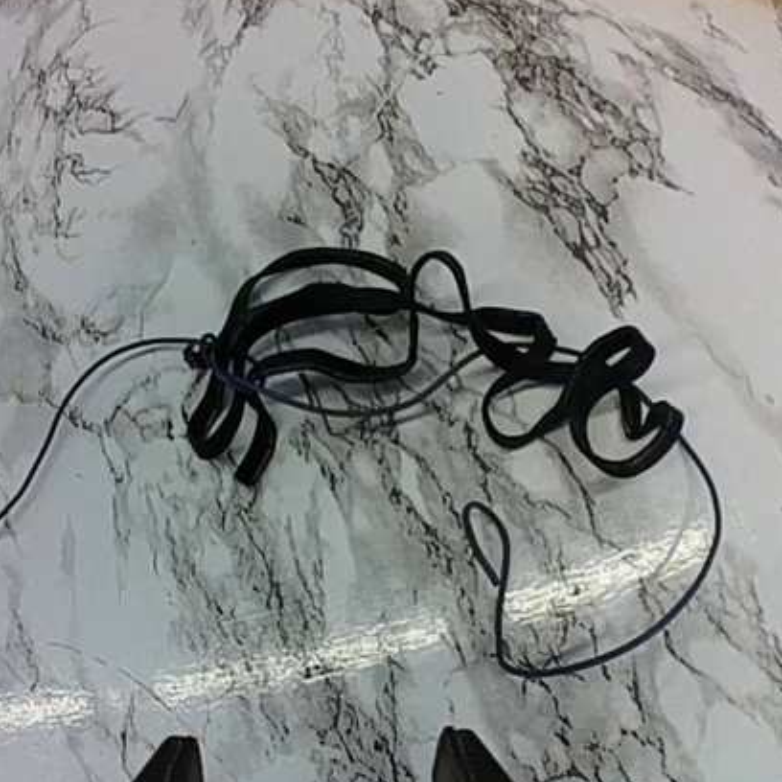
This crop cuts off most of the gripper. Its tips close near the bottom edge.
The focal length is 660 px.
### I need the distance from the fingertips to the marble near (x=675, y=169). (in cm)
around 21.7cm

